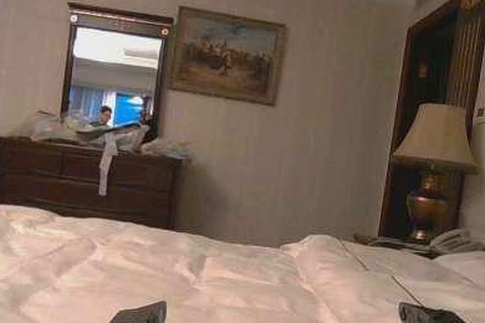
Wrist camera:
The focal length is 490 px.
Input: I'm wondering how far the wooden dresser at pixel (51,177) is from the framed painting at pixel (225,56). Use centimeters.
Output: 154.9
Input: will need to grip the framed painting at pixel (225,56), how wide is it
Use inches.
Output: 32.3
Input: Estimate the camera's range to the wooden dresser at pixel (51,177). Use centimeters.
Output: 317.0
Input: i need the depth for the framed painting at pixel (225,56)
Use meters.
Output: 3.717
